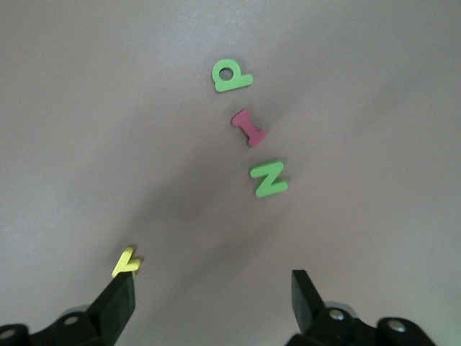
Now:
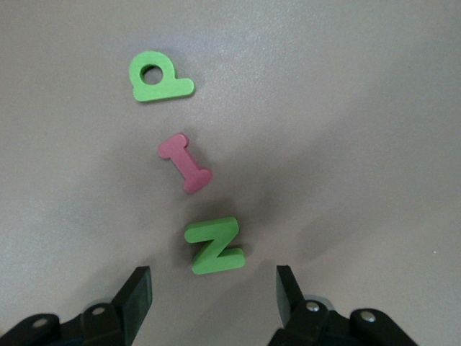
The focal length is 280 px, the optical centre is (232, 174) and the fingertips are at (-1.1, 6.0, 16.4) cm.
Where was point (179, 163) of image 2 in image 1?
[245, 128]
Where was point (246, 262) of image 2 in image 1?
[289, 186]
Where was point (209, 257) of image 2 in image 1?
[265, 186]
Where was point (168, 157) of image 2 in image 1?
[238, 125]
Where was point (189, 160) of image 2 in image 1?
[251, 125]
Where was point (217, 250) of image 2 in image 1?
[270, 180]
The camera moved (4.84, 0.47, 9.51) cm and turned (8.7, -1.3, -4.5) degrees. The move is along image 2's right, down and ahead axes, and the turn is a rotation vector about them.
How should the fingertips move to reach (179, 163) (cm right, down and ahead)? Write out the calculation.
In image 1: (245, 128)
Lens distortion: small
Without the rotation = (245, 128) rotated by (-8.7, 1.3, 4.5) degrees = (253, 172)
Disparity in x = 253 − 179 = 74 px
Pixels from centre = 253 − 232 = 21 px
Depth = (focal length × move right − pixels from centre × move ahead) / disparity = (280 × 4.84 − 21 × 9.51) / 74 = (1355.2 − 199.71) / 74 = 1155.49 / 74 = 15.6 cm
Right of the camera = (x − centre x) × depth / focal length = (179 − 232) × 15.6 / 280 = -3.0 cm
Down from the camera = (y − centre y) × depth / focal length = (163 − 174) × 15.6 / 280 = -0.6 cm
From the fingertips = (right, down, depth) − fingertips = (-3.0, -0.6, 15.6) − (-1.1, 6.0, 16.4) = (-1.9, -6.6, -0.8) cm
If I closed now, would that point be between the fingertips? no
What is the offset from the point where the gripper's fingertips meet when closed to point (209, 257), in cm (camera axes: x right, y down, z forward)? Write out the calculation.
In image 1: (265, 186)
Lens distortion: small
Without the rotation = (265, 186) rotated by (-8.7, 1.3, 4.5) degrees = (269, 232)
Disparity in x = 269 − 209 = 60 px
Pixels from centre = 269 − 232 = 37 px
Depth = (focal length × move right − pixels from centre × move ahead) / disparity = (280 × 4.84 − 37 × 9.51) / 60 = (1355.2 − 351.87) / 60 = 1003.33 / 60 = 16.7 cm
Right of the camera = (x − centre x) × depth / focal length = (209 − 232) × 16.7 / 280 = -1.4 cm
Down from the camera = (y − centre y) × depth / focal length = (257 − 174) × 16.7 / 280 = 5.0 cm
From the fingertips = (right, down, depth) − fingertips = (-1.4, 5.0, 16.7) − (-1.1, 6.0, 16.4) = (-0.3, -1.0, 0.3) cm
If I closed now, would that point be between the fingertips? maybe
